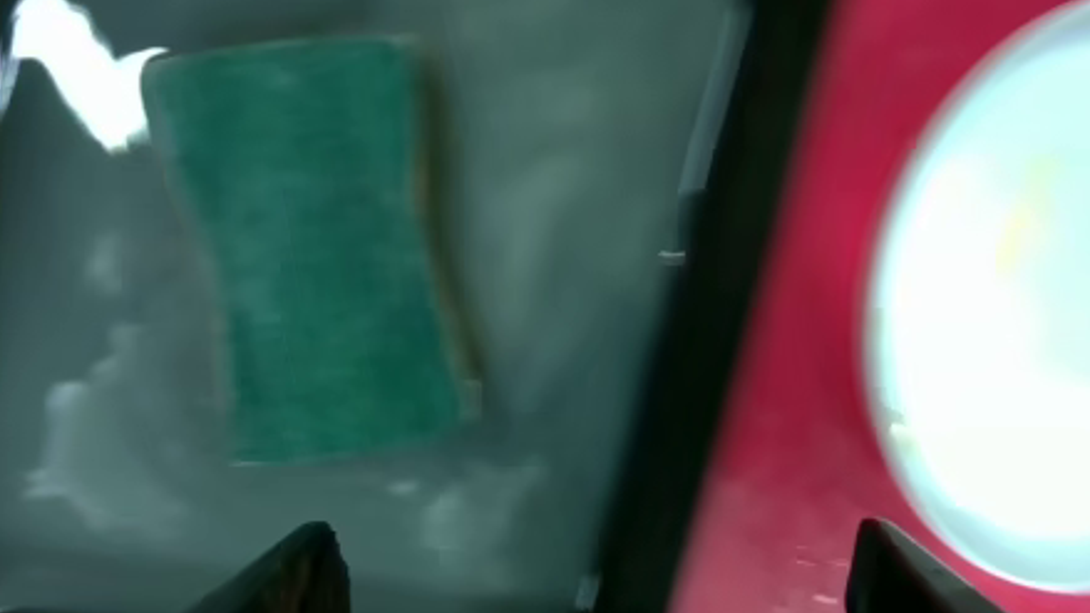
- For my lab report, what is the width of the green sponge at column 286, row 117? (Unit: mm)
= 46
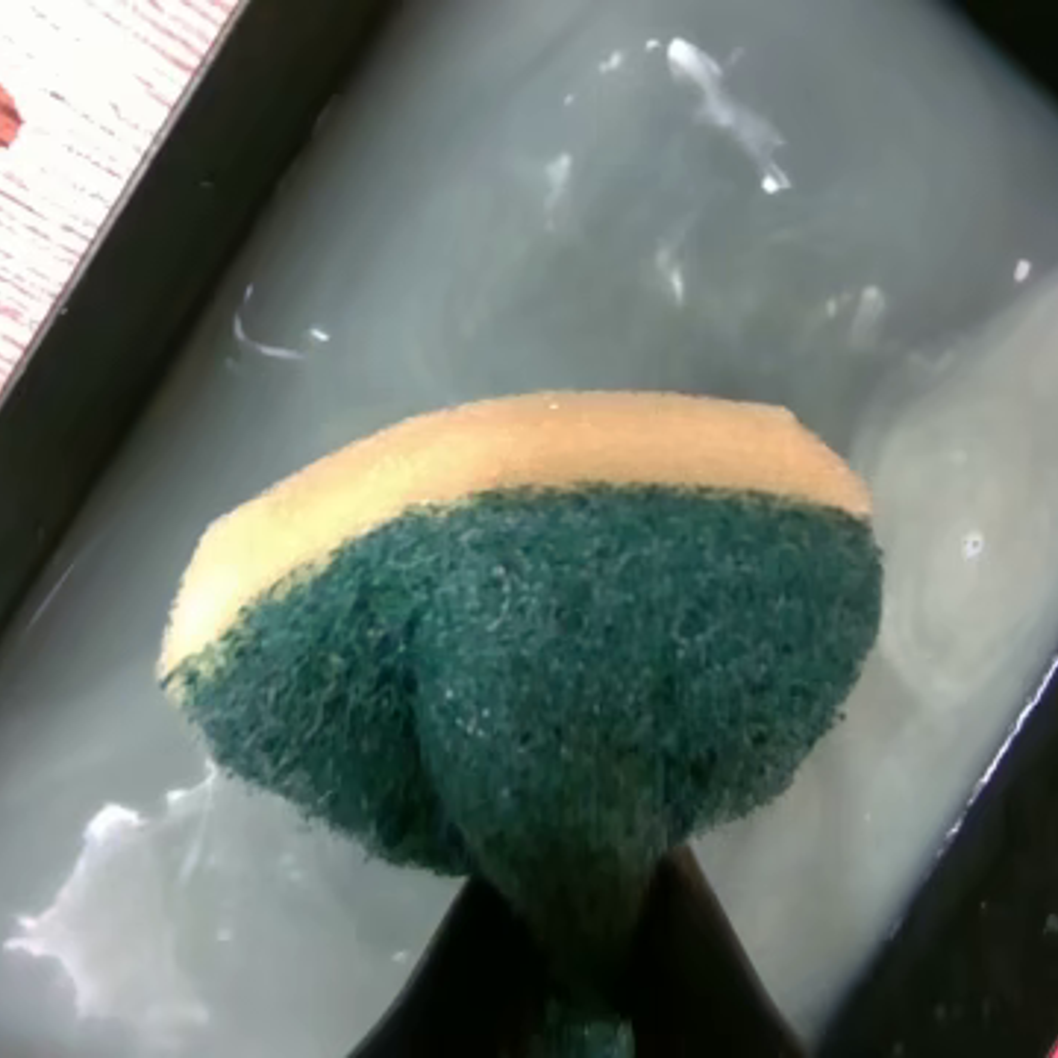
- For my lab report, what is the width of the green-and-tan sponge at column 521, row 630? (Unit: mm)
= 47
